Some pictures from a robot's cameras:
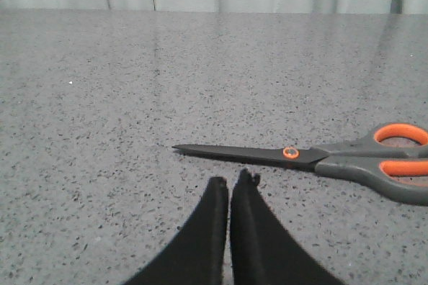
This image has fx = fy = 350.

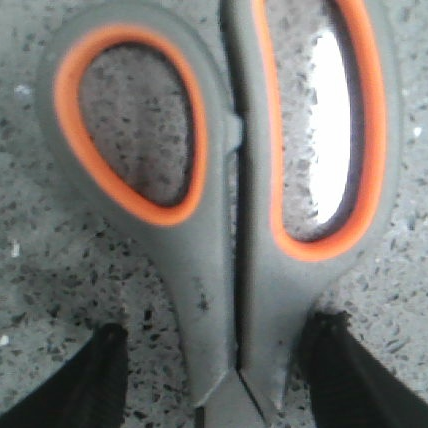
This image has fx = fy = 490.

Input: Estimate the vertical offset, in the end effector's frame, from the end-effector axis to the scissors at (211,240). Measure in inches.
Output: up 1.1 inches
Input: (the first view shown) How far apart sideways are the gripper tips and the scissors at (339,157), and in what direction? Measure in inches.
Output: right 2.9 inches
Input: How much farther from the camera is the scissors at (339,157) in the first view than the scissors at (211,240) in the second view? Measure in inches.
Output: 4.9 inches
